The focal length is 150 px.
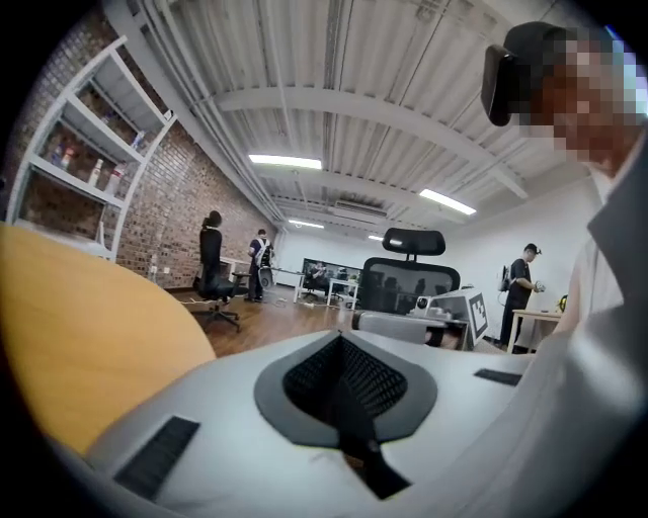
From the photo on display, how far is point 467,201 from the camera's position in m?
2.695

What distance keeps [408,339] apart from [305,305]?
3.726 meters

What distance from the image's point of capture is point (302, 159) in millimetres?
1929

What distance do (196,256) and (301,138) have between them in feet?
8.977

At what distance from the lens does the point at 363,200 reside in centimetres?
399.3

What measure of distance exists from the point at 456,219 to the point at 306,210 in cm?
413.3

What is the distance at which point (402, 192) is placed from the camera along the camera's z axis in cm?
307.0

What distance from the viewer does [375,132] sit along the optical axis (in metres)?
1.840

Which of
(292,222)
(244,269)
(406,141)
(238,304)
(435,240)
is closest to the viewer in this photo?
(435,240)

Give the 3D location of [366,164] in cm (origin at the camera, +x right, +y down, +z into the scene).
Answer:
(57.8, -167.6, 259.7)

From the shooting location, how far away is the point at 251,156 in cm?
192.4

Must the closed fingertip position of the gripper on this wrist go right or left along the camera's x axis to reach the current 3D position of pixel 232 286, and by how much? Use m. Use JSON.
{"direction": "left", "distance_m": 1.089}

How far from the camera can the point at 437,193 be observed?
2.074m

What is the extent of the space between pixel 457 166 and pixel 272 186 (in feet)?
13.834

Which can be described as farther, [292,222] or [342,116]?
[292,222]

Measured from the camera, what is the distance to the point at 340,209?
3.955 metres

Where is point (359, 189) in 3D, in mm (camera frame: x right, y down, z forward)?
(521, -1345, 3044)

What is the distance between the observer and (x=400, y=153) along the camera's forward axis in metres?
2.126

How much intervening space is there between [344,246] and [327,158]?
118.22 inches

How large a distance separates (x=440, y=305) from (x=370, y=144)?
2667mm

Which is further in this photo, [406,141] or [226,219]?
[226,219]

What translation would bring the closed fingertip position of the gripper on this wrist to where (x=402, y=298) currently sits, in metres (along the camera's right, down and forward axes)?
(0.342, 0.183, 0.631)

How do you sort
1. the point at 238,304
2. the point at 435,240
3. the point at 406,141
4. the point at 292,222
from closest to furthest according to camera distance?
the point at 435,240
the point at 406,141
the point at 238,304
the point at 292,222

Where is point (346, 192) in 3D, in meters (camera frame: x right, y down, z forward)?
(0.299, -1.558, 3.734)

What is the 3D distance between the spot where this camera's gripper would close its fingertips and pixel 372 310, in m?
0.709

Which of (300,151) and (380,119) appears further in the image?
(300,151)

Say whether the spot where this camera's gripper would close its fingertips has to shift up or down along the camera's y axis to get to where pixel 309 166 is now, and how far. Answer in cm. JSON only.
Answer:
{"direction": "up", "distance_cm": 134.6}
